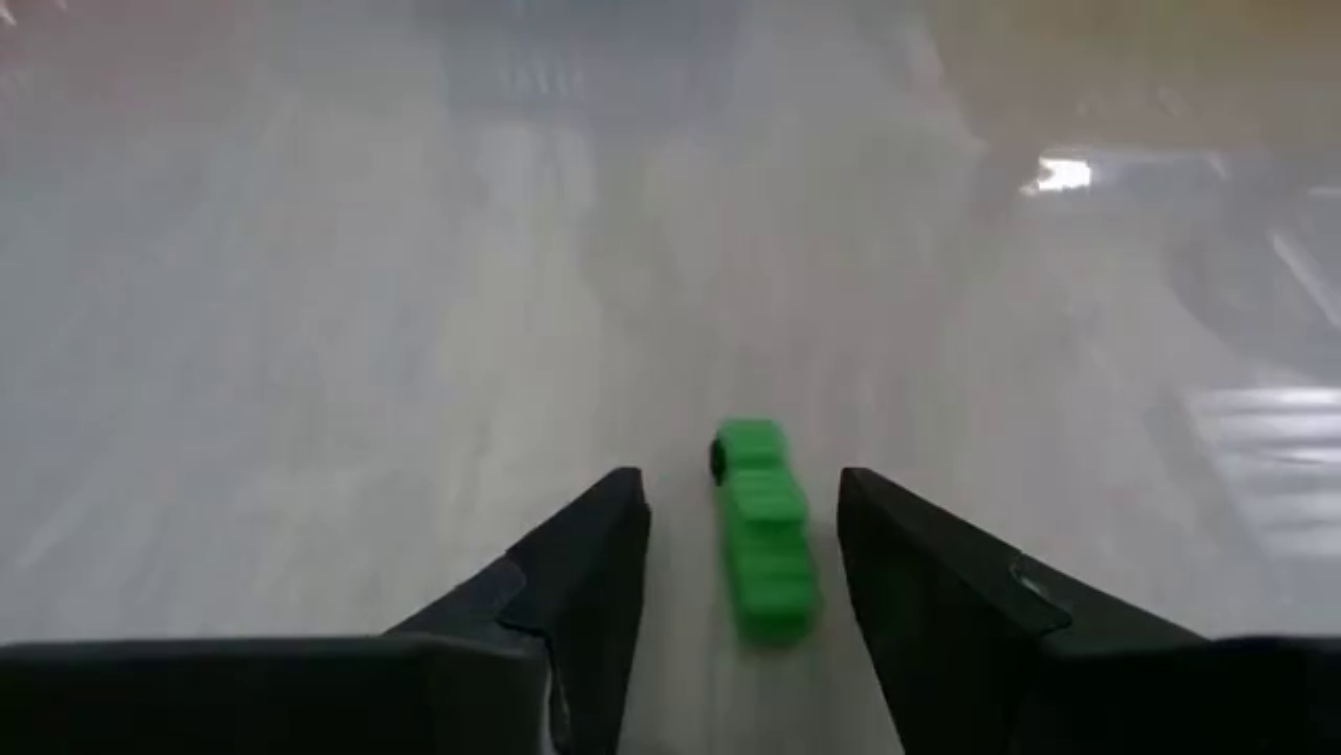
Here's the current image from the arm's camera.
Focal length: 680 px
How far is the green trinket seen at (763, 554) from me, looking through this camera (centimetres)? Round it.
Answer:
about 10 centimetres
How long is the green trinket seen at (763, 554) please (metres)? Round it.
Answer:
about 0.04 metres
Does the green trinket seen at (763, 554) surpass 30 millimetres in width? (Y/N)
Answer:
N
